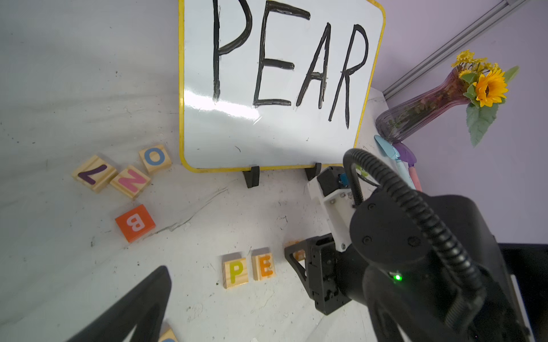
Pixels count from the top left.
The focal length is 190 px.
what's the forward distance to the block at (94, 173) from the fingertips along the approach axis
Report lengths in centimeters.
Along the gripper's pointing direction, the block at (94, 173) lies ahead of the fingertips by 13.0 cm.
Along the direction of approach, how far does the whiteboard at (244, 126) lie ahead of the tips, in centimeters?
The forward distance from the fingertips along the tool axis to the whiteboard at (244, 126) is 21.8 cm.
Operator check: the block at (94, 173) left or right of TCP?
To reach the block at (94, 173), the hand has to go left.
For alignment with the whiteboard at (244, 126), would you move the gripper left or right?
Aligning the TCP with the whiteboard at (244, 126) requires a shift to the left.
